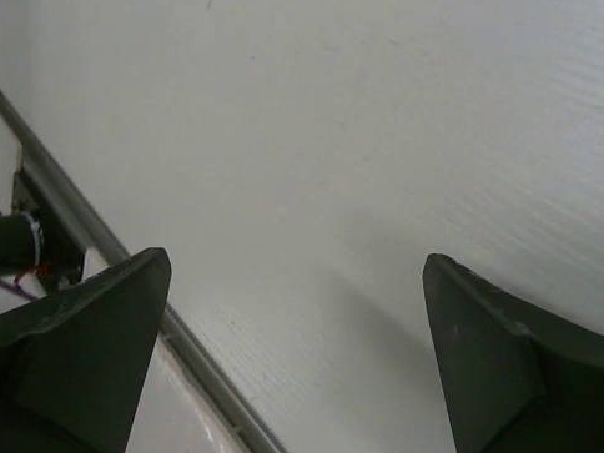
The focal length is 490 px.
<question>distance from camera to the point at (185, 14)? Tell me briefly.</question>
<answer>Measured from the camera, the point at (185, 14) is 0.305 m away.</answer>
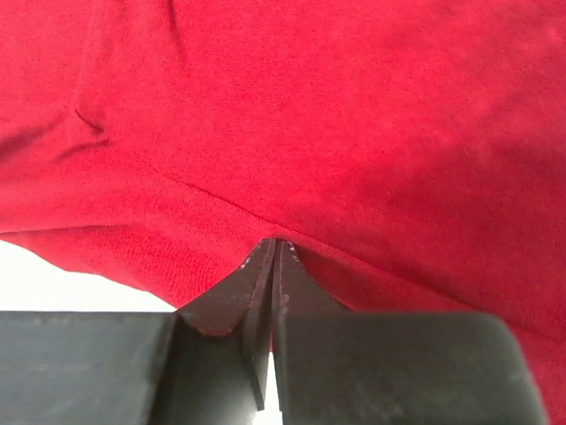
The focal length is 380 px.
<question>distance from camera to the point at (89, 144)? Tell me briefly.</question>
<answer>Measured from the camera, the point at (89, 144) is 0.165 m away.</answer>
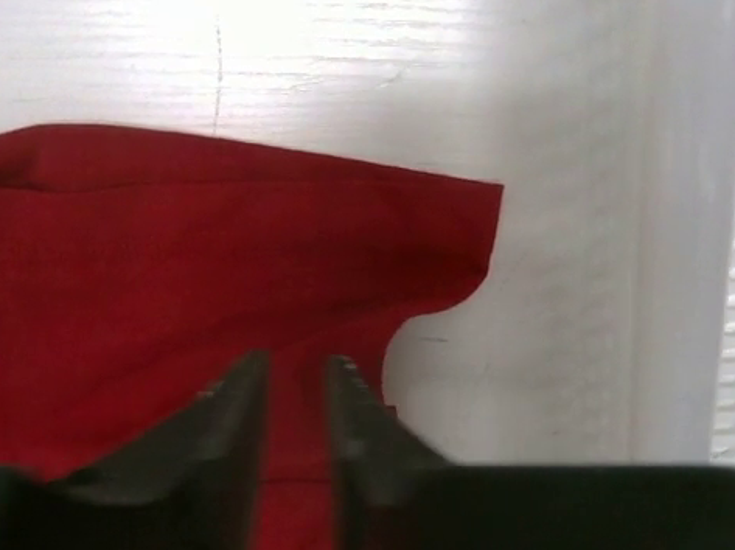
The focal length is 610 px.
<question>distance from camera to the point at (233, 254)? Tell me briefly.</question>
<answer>Measured from the camera, the point at (233, 254) is 0.201 m away.</answer>
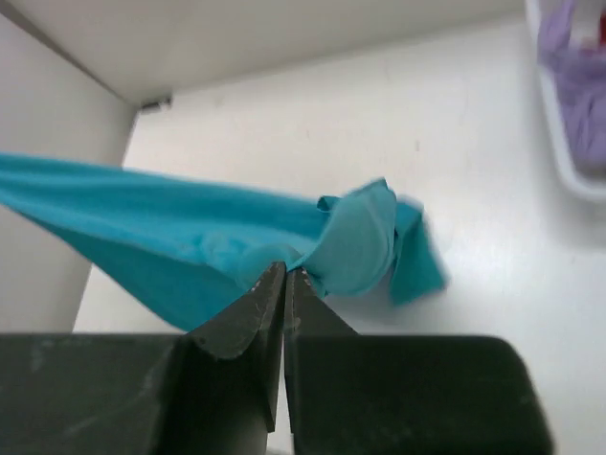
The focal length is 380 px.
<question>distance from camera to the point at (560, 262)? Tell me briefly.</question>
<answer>Measured from the camera, the point at (560, 262) is 0.451 m away.</answer>
